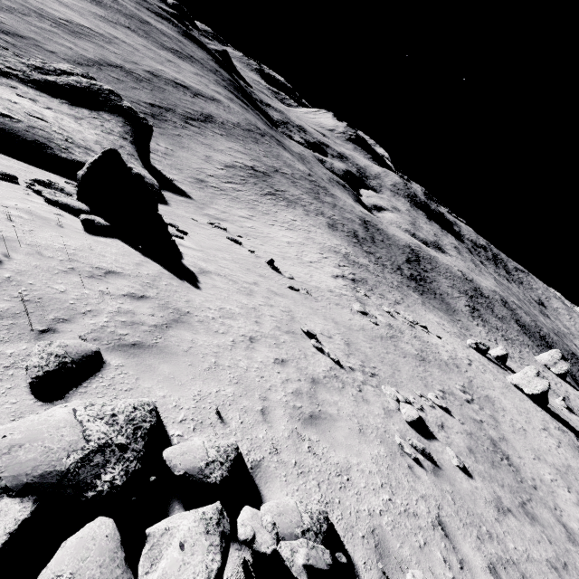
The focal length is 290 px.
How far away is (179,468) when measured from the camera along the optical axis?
144 inches

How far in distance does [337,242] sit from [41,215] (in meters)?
41.0

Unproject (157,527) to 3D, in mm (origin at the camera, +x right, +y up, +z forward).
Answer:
(-1267, -2295, 2787)

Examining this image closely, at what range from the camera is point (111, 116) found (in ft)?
99.0

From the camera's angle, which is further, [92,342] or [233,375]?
[233,375]

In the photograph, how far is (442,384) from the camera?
53.8 ft

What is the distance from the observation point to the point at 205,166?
44.9 metres

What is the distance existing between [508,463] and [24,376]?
1598 cm

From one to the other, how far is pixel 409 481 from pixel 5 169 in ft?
62.1

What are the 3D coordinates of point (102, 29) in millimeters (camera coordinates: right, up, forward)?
(-47874, 66653, 74188)

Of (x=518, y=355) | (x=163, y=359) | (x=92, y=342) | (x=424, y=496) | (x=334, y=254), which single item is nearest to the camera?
(x=92, y=342)

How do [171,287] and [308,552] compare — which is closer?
[308,552]

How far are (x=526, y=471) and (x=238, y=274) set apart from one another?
1506cm

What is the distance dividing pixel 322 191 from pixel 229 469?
72.8 metres

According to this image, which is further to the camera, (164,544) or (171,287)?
(171,287)

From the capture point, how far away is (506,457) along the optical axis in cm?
1227

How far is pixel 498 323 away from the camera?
7562 centimetres

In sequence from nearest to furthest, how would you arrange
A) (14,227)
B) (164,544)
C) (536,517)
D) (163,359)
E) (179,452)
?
(164,544), (179,452), (163,359), (14,227), (536,517)

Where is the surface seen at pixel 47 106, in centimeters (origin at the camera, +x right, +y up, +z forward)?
(-2137, 1618, 2556)

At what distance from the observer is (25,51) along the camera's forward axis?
1582 inches

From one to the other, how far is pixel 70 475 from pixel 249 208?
123 ft

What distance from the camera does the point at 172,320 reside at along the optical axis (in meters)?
7.03

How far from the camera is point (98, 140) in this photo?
24.3 meters
